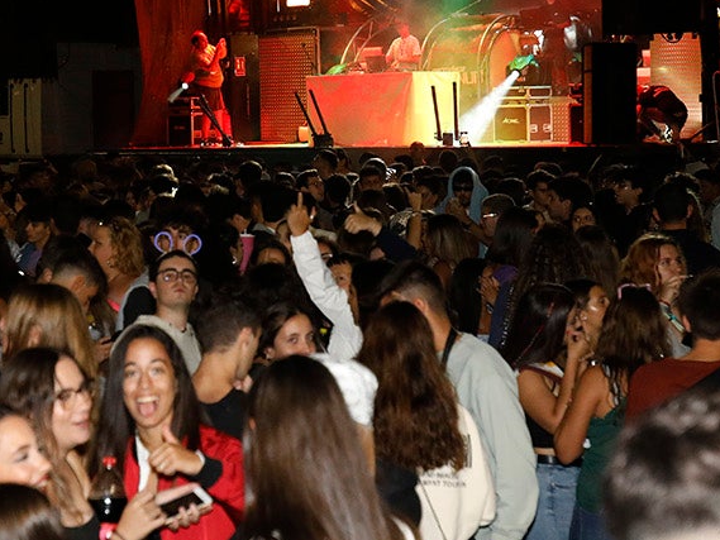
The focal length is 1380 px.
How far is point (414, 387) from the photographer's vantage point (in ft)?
13.4

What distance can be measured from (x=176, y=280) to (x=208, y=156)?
14373mm

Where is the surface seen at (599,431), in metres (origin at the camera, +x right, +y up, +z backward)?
(0.78, -0.53, -4.64)

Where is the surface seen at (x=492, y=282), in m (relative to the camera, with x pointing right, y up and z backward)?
(0.63, -0.06, -6.75)

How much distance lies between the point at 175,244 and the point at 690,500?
521 centimetres

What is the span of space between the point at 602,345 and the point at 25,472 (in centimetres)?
231

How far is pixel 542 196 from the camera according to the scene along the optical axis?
30.4 feet

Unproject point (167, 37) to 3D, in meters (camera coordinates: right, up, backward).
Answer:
(-3.34, 4.05, -23.65)

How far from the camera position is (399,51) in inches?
894

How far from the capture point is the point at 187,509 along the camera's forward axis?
313cm

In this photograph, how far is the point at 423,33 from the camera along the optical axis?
2324 cm

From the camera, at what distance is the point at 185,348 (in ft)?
17.9

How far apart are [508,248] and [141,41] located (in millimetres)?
17377

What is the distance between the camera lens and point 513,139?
21.9m

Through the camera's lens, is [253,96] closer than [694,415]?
No

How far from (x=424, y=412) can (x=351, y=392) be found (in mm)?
563

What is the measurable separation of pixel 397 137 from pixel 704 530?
19.8m

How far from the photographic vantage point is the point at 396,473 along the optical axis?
3.92m

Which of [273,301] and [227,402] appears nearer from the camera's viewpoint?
[227,402]

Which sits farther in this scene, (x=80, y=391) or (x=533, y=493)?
(x=533, y=493)

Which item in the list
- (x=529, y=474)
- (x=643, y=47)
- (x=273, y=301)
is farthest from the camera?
(x=643, y=47)

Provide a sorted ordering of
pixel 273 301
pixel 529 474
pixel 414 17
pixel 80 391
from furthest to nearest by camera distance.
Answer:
1. pixel 414 17
2. pixel 273 301
3. pixel 529 474
4. pixel 80 391

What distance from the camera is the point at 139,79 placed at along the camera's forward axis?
26.7 m
